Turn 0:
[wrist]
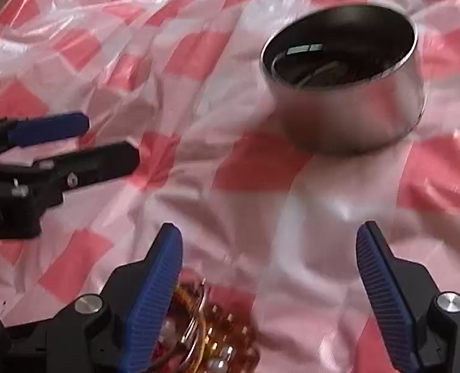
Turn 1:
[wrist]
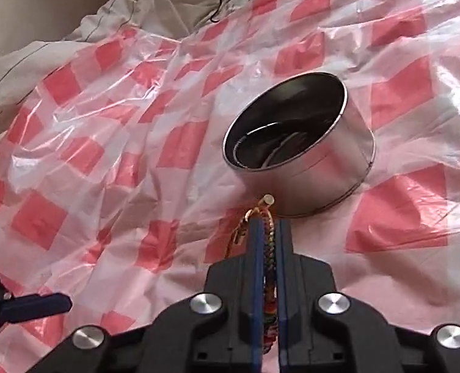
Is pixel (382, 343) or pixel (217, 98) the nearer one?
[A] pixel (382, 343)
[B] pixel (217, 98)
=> [A]
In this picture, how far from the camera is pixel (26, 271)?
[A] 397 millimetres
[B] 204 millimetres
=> [A]
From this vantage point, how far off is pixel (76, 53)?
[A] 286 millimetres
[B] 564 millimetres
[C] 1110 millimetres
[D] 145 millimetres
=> [B]
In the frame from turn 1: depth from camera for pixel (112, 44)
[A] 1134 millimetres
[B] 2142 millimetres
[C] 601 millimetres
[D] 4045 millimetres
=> [C]
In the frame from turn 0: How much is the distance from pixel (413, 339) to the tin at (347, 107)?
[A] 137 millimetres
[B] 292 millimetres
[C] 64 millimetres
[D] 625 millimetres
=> [A]
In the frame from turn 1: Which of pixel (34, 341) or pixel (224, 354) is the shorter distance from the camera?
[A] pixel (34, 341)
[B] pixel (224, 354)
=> [B]
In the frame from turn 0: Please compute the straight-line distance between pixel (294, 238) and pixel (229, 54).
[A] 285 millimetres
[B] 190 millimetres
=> [B]
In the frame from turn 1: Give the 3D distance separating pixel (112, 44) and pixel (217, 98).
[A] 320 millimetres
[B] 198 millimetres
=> [A]
